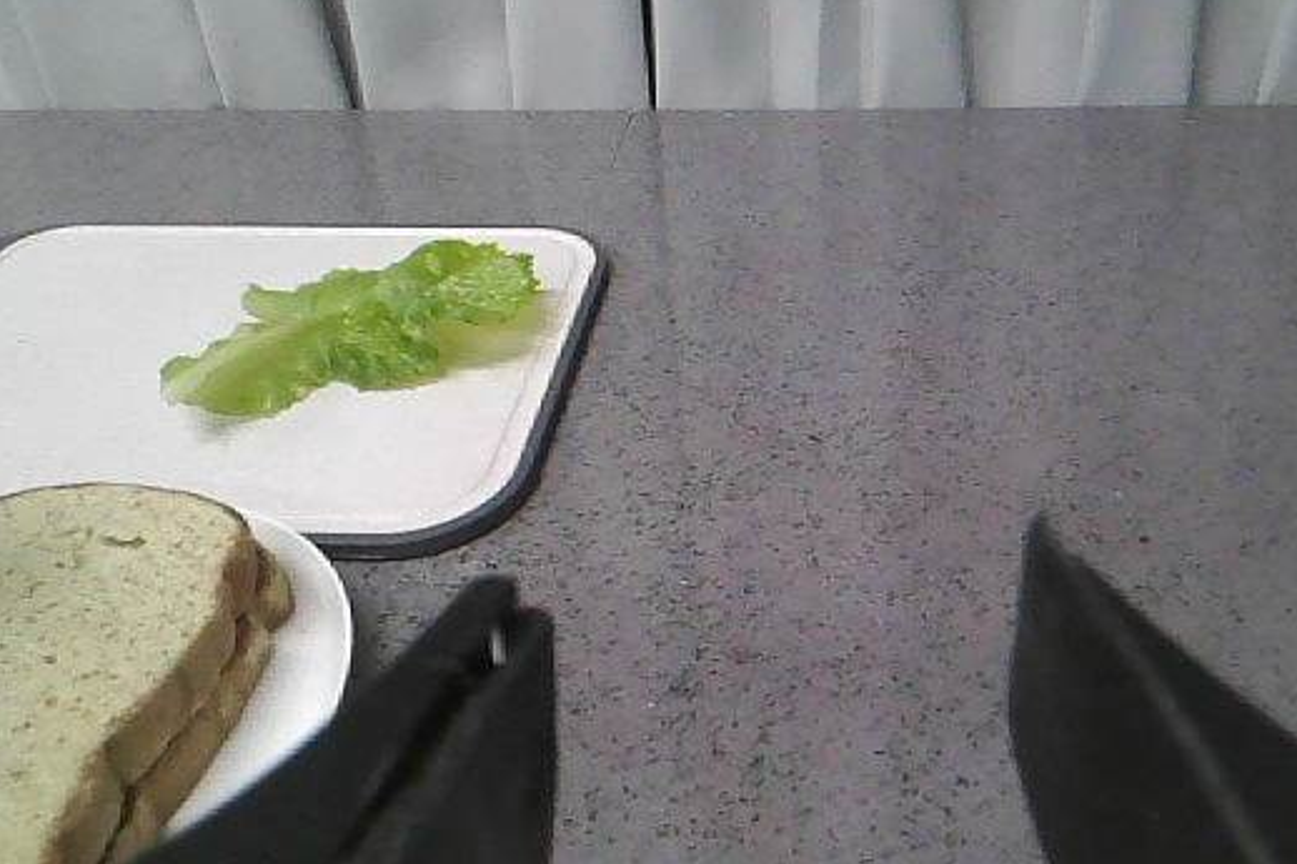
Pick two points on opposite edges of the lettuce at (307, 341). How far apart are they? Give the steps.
True size ≈ 14.9 cm
Opposite edges: (161, 378), (536, 285)
Apparent size = √((536 − 161)² + (378 − 285)²) = 386 px
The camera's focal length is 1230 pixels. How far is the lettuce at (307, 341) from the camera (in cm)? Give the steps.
Distance = focal length × true size / apparent size = 1230 × 14.9 / 386 = 47.5 cm
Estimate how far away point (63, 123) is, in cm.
79.6
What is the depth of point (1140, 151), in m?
0.714
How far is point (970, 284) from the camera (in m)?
0.583
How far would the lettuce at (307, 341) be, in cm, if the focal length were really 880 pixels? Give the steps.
Distance = focal length × true size / apparent size = 880 × 14.9 / 386 = 34.0 cm
